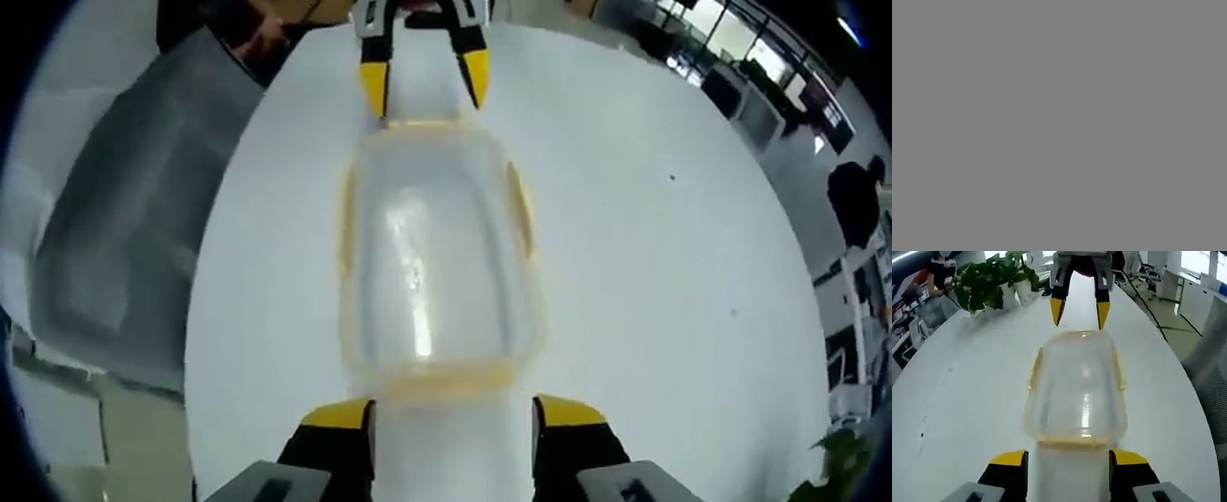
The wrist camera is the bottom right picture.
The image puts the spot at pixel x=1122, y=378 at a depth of 10 in.
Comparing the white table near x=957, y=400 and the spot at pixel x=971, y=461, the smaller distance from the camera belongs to the spot at pixel x=971, y=461.
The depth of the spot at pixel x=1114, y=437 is 8 in.
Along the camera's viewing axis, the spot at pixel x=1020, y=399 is 11 in out.
